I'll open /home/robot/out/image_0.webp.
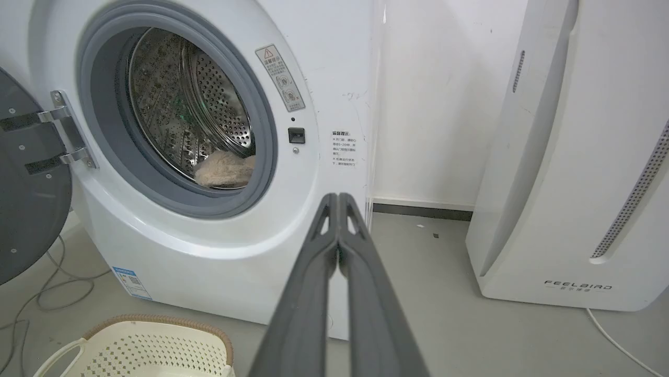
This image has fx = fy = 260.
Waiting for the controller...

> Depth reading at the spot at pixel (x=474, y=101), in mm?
Estimated at 738 millimeters.
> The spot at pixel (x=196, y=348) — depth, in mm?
485 millimeters or so.
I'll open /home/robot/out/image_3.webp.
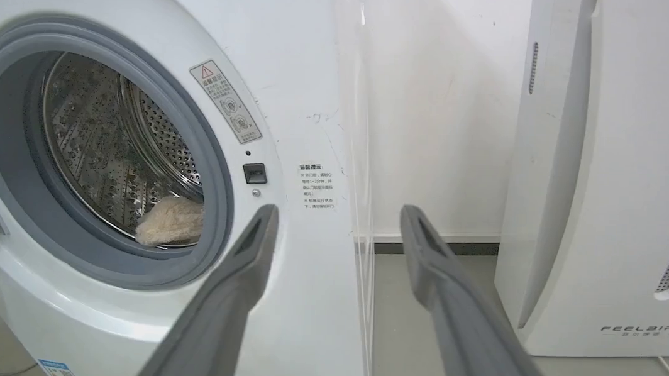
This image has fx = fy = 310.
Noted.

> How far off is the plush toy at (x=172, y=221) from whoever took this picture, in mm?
Looks like 484 millimeters.
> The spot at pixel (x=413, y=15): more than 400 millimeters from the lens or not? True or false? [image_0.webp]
True.
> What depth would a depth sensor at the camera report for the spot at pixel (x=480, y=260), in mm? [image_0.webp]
The depth is 661 millimeters.
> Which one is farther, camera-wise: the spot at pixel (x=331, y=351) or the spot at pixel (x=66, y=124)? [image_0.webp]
Probably the spot at pixel (x=331, y=351).
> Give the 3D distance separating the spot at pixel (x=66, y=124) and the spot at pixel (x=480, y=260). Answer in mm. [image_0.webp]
That's roughly 924 millimeters.
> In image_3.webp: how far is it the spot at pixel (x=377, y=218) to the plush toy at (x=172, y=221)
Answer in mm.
Roughly 563 millimeters.
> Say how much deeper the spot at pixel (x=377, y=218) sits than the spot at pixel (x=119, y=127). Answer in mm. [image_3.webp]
Roughly 231 millimeters farther from the camera.
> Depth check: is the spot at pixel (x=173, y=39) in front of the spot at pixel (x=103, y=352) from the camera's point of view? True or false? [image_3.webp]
True.
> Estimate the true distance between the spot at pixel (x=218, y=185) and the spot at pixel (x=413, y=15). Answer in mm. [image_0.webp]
That's roughly 650 millimeters.
